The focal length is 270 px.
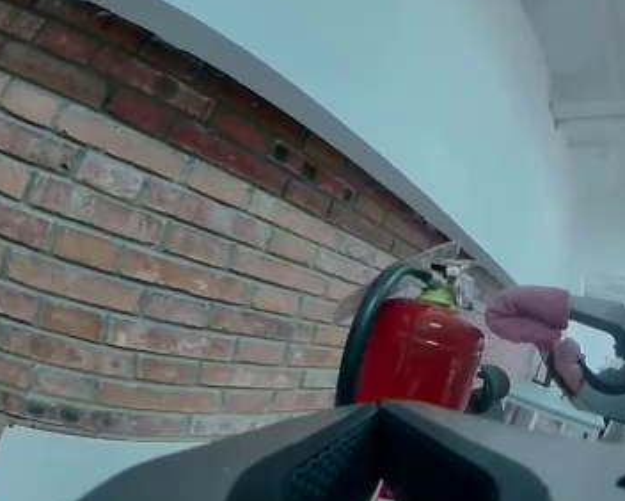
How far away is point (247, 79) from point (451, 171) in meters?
0.548

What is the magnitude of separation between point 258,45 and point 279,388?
2.204ft

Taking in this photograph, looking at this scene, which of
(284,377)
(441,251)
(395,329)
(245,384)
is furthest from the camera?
(284,377)

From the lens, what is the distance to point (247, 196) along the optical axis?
1.751ft

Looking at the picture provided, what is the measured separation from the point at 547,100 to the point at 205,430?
2.402m

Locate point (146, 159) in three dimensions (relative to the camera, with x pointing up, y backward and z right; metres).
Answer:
(0.155, -0.432, -0.286)

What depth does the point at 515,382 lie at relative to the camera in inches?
69.48

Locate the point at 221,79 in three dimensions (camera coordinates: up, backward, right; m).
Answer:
(0.325, -0.475, -0.185)

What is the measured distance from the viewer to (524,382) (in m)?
1.822

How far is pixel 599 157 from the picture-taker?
1570 millimetres

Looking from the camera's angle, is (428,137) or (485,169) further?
(485,169)

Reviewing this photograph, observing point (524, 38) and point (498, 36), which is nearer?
point (498, 36)

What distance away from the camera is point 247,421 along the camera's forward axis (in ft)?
1.814

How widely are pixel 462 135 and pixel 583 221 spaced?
9.007ft

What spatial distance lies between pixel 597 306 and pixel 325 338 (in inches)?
22.91

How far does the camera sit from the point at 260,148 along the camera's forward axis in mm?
536

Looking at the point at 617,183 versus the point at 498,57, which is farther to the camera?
the point at 617,183

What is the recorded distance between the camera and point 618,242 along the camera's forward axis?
164.4cm

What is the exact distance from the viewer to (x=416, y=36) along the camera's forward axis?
539mm

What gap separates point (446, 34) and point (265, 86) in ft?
1.945

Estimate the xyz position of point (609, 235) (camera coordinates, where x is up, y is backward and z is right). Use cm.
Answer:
(22.7, -172.2, 302.0)

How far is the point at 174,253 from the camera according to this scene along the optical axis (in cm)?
47.1

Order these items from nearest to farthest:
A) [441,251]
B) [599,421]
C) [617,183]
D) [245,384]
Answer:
[441,251] < [245,384] < [599,421] < [617,183]
